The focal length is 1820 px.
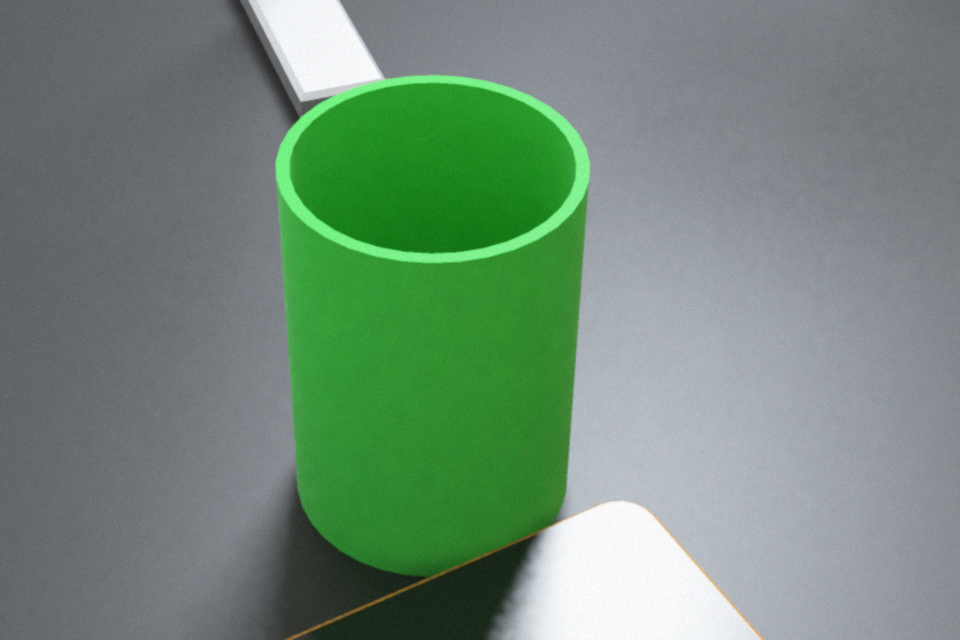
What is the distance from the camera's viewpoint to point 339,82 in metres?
0.599

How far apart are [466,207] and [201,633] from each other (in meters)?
0.125

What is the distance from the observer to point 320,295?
0.408 m

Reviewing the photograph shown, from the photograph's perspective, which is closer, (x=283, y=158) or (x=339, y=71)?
(x=283, y=158)

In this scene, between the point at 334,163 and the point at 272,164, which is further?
the point at 272,164

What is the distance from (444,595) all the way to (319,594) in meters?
0.033

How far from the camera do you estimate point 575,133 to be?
425mm

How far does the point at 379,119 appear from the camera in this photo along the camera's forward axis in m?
0.444

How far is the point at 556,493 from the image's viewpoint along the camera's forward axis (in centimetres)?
46.5

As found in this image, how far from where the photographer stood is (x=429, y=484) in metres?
0.434

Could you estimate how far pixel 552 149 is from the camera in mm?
434

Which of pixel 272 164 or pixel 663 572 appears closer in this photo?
pixel 663 572

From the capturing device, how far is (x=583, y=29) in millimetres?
649

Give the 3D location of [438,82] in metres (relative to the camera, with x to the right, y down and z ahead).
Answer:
(-0.010, -0.057, 0.440)

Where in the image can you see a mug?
[431,339]

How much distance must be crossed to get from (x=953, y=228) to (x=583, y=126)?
12.4 cm

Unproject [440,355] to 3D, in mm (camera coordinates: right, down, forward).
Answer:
(-9, 8, 407)

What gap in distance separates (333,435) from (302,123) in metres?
0.074
